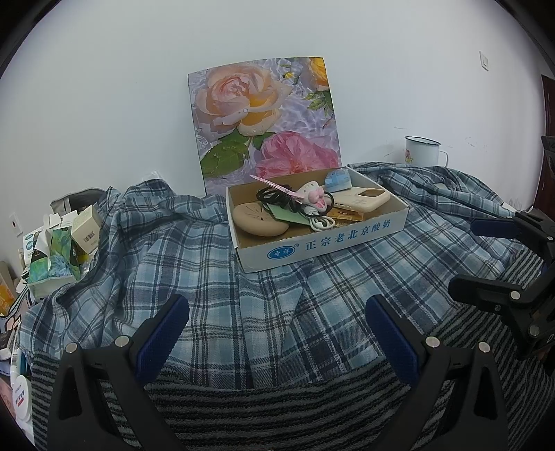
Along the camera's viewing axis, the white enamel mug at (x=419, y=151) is 0.411 m out.
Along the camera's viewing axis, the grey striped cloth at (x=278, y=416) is 0.094 m out.
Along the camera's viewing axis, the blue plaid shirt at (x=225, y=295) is 0.218 m out.
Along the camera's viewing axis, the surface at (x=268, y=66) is 0.342 m out.
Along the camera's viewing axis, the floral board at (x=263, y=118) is 0.381 m out.
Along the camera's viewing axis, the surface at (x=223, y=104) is 0.360 m out.
